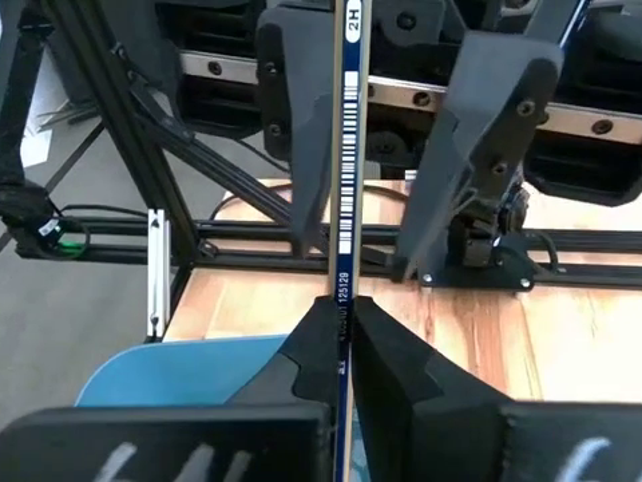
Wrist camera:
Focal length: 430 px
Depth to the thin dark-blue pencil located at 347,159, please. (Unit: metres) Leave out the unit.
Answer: 0.096
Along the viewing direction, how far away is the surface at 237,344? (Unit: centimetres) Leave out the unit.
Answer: 37.1
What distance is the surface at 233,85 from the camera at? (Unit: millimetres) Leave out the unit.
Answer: 174
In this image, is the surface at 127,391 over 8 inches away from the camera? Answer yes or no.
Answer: Yes
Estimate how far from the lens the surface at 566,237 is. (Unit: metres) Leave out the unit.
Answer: 0.546
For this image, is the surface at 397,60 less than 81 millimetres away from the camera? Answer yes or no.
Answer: No
